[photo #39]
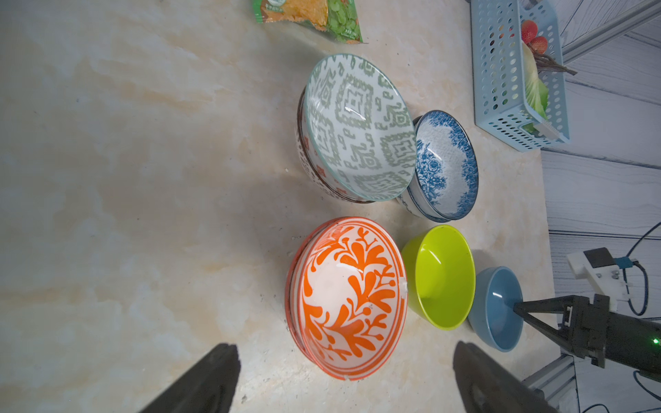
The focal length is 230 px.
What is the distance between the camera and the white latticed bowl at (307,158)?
18.4 cm
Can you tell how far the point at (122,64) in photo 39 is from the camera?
17.1 cm
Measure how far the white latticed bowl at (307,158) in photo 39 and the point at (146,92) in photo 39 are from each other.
13.2 cm
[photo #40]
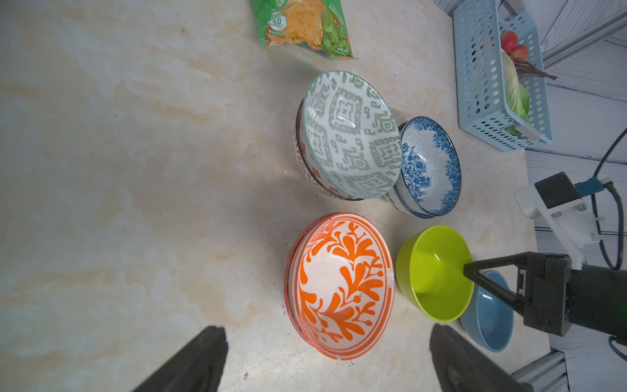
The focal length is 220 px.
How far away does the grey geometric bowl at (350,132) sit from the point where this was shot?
25.4 cm
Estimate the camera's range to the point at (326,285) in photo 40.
23.0 cm
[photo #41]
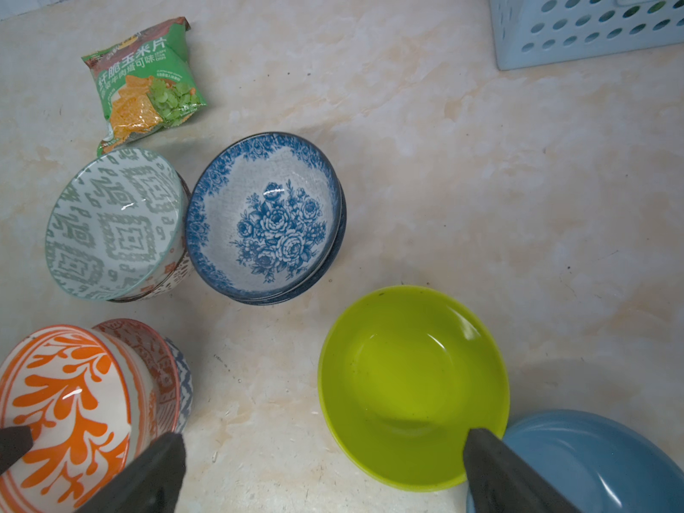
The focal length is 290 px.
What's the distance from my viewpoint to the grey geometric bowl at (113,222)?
23.8 cm
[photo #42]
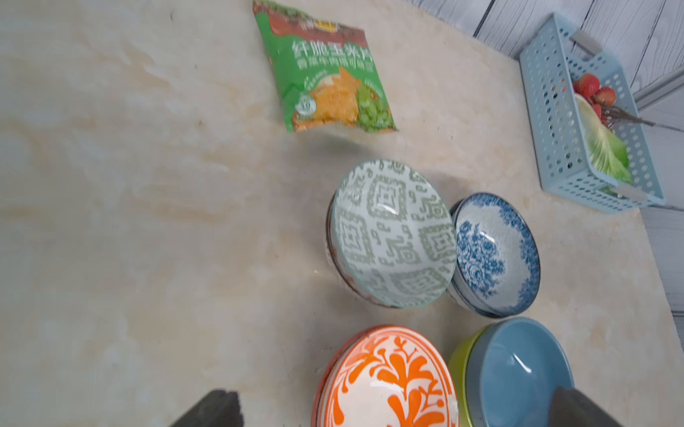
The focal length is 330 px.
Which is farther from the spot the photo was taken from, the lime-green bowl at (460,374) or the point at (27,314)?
the lime-green bowl at (460,374)
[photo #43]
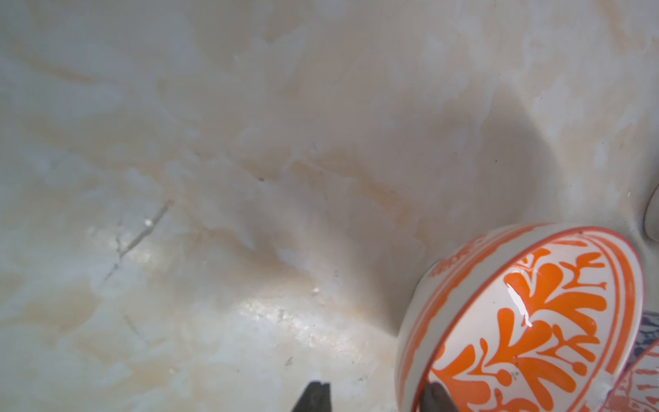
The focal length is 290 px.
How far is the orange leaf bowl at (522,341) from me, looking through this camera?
14.3 cm
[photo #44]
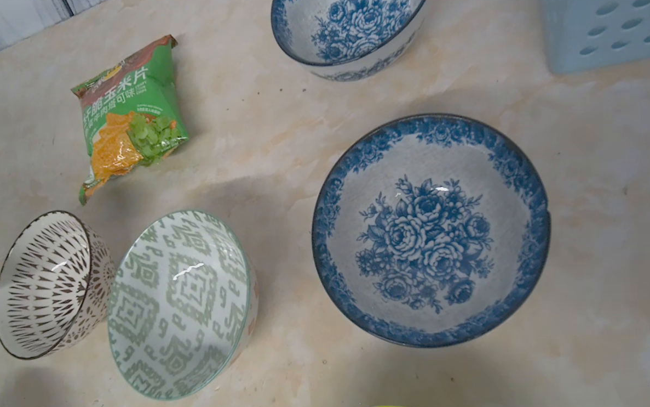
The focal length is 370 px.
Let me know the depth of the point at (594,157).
22.8 cm
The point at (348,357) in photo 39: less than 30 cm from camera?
yes
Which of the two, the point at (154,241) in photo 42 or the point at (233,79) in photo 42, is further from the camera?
the point at (233,79) in photo 42
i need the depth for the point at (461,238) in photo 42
34.6 cm
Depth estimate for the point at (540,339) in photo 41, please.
21.7 cm
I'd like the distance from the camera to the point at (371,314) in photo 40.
21.8 cm
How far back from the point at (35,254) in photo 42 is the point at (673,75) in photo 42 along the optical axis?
34.2 cm
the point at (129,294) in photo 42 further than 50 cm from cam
no
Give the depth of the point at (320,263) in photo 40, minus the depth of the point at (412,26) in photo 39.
-13.6 cm
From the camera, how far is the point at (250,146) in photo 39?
21.4 cm
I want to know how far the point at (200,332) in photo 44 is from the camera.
26.8 cm
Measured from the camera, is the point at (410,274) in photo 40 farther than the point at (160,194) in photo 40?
yes
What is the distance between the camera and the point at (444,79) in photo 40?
44.0 cm
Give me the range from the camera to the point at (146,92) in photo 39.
17.7 cm
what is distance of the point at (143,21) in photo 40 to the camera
19.9 cm
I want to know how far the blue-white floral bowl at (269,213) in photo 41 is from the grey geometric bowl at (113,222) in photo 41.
13.9 cm
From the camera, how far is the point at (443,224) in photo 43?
14.0 cm
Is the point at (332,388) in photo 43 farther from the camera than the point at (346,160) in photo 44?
no
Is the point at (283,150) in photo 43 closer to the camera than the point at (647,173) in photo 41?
yes
